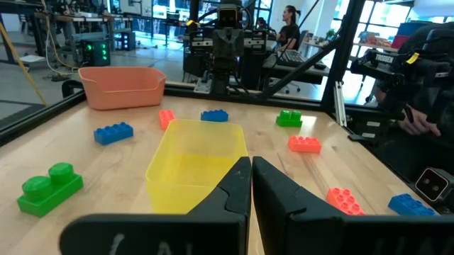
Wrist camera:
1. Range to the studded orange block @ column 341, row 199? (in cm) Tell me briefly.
32.9 cm, roughly.
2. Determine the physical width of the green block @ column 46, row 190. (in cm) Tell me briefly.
Probably around 4.3 cm.
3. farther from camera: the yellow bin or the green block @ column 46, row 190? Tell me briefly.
The yellow bin, by depth.
